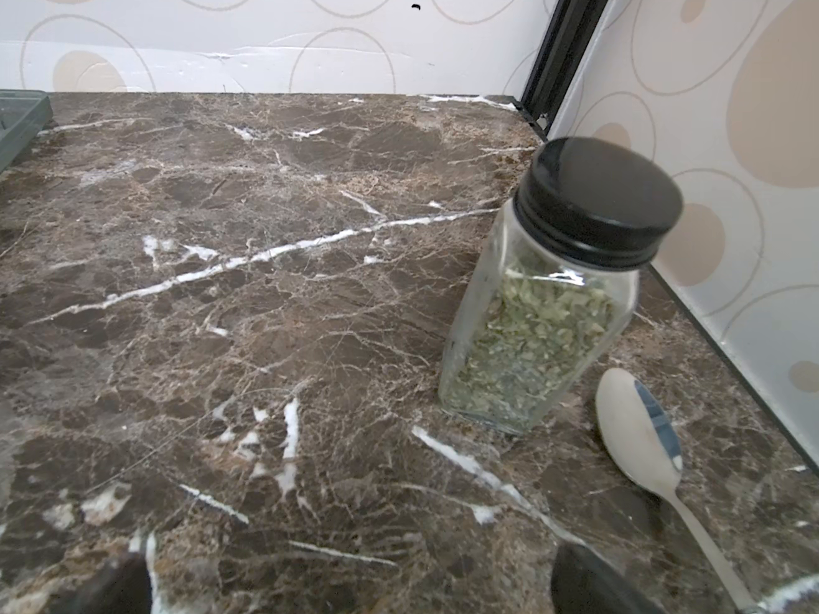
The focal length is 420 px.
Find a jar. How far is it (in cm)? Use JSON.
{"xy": [587, 217], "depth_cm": 10.9}
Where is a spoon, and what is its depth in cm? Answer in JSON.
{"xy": [641, 442], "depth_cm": 18.1}
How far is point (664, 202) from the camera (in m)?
0.11
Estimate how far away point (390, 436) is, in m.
0.18
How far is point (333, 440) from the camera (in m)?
0.18
